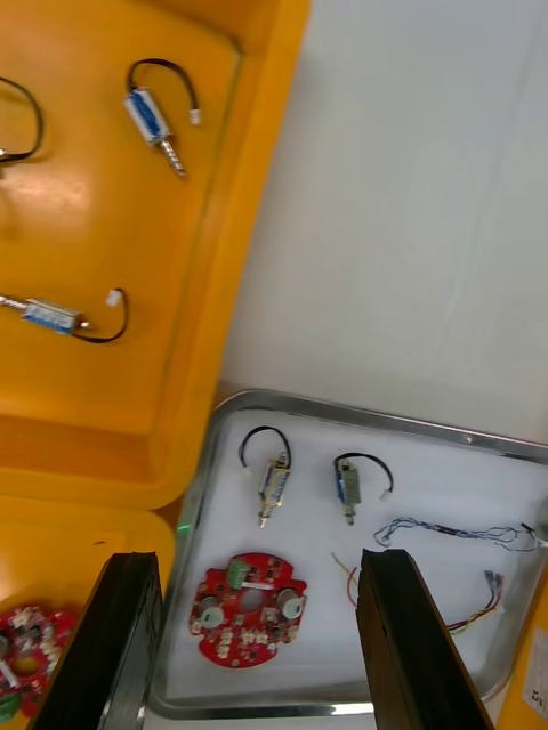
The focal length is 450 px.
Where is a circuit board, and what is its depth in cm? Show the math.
Position in the image: (246, 611)
Edge pixels: (232, 667), (262, 553)
Size in the image = sqrt((262 - 232)^2 + (667 - 553)^2) = 118 px
True size: about 9.2 cm
Distance = focal length * true size / size in the image = 450 * 9.2 / 118 = 35.1 cm
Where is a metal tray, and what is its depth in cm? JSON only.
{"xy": [325, 665], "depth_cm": 38.5}
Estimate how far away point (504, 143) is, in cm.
35.4
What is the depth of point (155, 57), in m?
0.27
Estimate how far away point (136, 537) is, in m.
0.26
